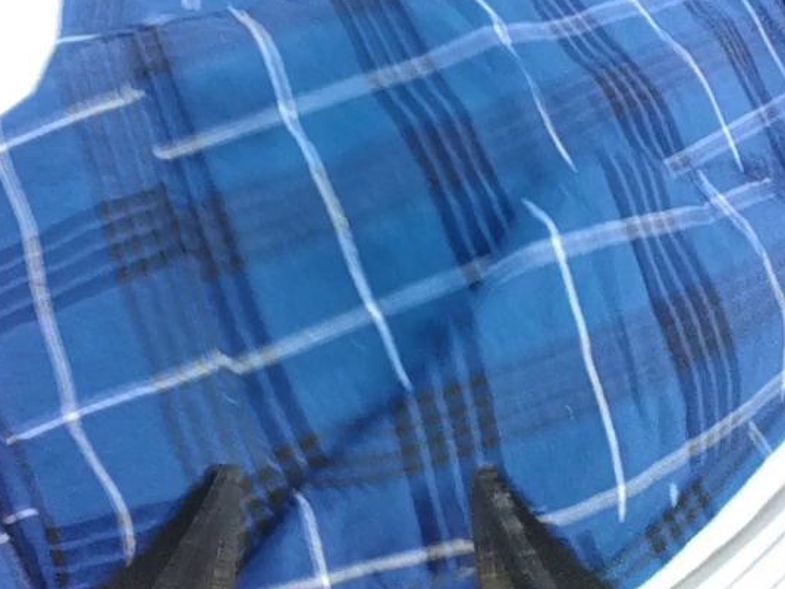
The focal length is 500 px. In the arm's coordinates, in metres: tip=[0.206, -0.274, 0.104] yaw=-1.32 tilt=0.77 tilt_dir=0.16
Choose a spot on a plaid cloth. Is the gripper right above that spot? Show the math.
Plaid cloth: at (358, 212)
Spot straight below the gripper: (332, 447)
Error right in the image ≈ 0.011 m
Error up in the image ≈ 0.098 m
Image right, in the arm's axes = (cos(yaw), sin(yaw)) = (cos(-1.32), sin(-1.32)) = (0.248, -0.969)
Image up, in the arm's axes = (-sin(yaw), cos(yaw)) = (0.969, 0.248)
Move = error right × image right + error up × image up = 0.011 × (0.248, -0.969) + 0.098 × (0.969, 0.248) = (0.098, 0.014) m
Target = tip + move = (0.206, -0.274) + (0.098, 0.014) = (0.304, -0.260) m
Length of the move = √(0.098² + 0.014²) = 0.099 m
Lined up (within 0.02 m)? 0.099 ≥ 0.02, so no
